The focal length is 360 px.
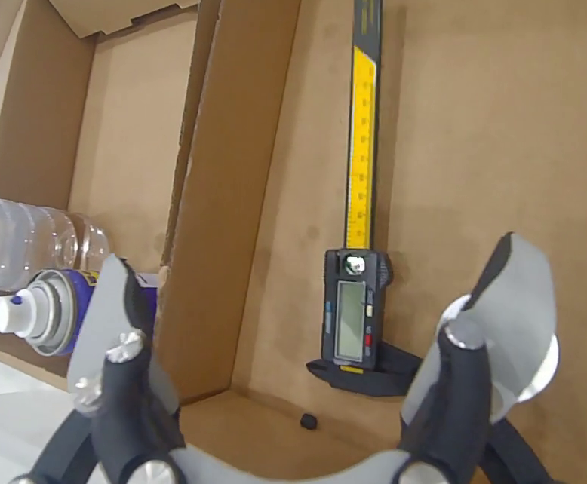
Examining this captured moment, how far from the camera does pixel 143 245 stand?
0.932ft

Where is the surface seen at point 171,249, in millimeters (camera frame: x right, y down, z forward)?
(-61, 4, 183)

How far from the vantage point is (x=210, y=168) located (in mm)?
197

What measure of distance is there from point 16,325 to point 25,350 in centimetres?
11.9

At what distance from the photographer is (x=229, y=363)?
226 millimetres

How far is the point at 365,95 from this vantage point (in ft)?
0.620

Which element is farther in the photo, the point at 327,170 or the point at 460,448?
the point at 327,170

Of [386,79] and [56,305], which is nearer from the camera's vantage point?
[56,305]

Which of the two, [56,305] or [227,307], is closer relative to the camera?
[56,305]

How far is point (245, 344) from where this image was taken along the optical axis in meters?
0.228

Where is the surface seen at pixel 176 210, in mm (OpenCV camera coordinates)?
(-59, -16, 185)

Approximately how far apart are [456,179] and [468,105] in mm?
40

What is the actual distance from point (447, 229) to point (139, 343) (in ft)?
0.503

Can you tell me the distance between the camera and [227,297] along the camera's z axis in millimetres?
218

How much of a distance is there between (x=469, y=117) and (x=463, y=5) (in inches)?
2.58

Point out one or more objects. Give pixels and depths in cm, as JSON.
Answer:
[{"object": "caliper", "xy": [364, 166], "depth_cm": 18.9}]

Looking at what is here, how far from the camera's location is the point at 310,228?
21.9 cm

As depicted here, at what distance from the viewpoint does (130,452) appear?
0.216ft
